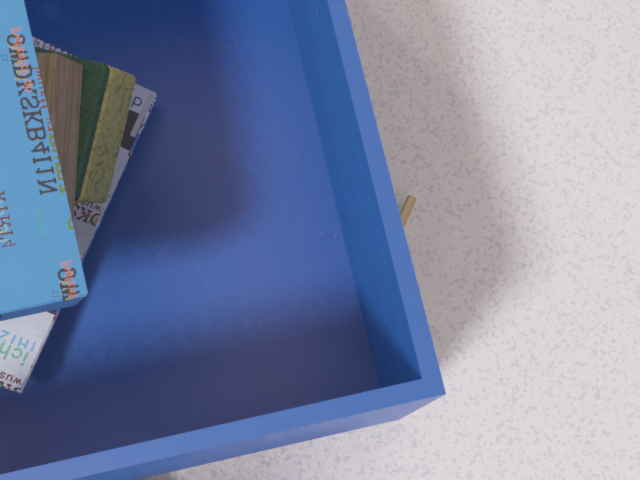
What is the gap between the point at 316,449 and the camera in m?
0.432

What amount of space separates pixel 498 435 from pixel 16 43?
0.291m

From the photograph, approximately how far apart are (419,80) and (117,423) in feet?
0.814

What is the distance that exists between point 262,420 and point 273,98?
0.249 metres

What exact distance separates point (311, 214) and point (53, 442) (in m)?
0.177

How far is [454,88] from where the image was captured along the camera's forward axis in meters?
0.482

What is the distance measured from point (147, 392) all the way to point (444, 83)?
23.5 cm

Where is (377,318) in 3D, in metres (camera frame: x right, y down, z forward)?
(0.025, 0.034, 0.371)

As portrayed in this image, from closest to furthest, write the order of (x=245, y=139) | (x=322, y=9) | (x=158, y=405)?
1. (x=322, y=9)
2. (x=158, y=405)
3. (x=245, y=139)

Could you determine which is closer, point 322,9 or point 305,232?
point 322,9

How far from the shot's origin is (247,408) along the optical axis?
17.10 inches

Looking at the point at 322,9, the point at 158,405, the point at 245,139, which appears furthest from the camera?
the point at 245,139

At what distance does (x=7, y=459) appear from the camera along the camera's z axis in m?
0.428

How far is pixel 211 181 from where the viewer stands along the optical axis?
46.5 cm

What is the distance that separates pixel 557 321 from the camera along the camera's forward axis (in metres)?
0.448

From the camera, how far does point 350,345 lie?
442 millimetres

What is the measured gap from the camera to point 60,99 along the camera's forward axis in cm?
34.7

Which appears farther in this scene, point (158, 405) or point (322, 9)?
point (158, 405)

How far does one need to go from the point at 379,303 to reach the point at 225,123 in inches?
6.75

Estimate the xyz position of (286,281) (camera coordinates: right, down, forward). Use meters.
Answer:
(-0.018, 0.022, 0.451)

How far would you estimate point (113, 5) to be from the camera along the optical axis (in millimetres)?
492

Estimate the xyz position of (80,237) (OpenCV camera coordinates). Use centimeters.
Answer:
(-12.2, -0.1, 43.4)

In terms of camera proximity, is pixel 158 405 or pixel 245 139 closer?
pixel 158 405
